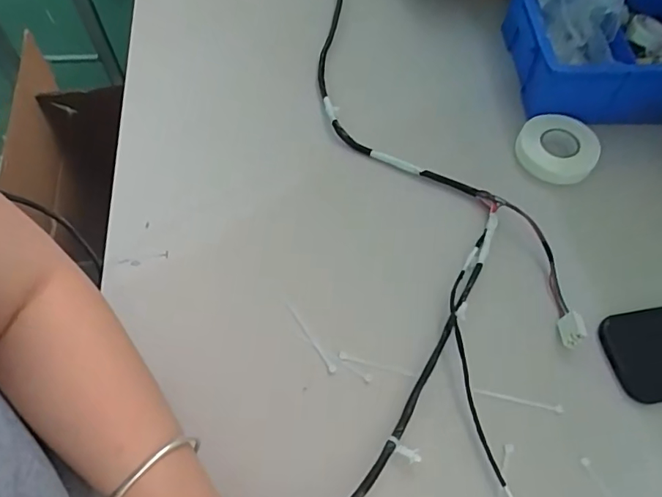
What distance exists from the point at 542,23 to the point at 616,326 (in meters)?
0.354

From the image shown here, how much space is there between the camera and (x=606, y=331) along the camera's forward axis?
469 millimetres

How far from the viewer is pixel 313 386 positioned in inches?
17.88

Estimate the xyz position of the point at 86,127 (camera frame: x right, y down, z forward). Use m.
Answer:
(-0.589, -0.290, 1.219)

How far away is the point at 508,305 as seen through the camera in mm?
479

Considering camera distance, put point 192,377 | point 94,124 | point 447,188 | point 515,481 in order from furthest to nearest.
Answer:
point 94,124
point 447,188
point 192,377
point 515,481

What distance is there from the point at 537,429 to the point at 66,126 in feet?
4.018

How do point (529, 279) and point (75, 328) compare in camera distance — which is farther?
point (529, 279)

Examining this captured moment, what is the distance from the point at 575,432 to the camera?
429mm

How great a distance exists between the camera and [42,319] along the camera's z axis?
302 millimetres

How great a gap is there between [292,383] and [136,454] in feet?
0.537

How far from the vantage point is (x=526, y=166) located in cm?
56.7

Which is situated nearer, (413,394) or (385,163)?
(413,394)

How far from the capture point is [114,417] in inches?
12.49

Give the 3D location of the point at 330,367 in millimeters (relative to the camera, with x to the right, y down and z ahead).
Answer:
(0, 107, 456)

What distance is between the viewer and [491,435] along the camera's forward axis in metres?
0.430

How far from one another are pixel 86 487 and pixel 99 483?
0.067 ft

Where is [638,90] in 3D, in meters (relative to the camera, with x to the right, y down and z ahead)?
(0.344, -0.177, 0.568)

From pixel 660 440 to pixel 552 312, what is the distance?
13.3 centimetres

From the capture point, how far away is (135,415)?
0.324 m

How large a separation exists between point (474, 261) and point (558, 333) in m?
0.101

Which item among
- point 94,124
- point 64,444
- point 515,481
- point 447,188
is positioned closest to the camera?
point 64,444

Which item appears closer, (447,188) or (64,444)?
(64,444)
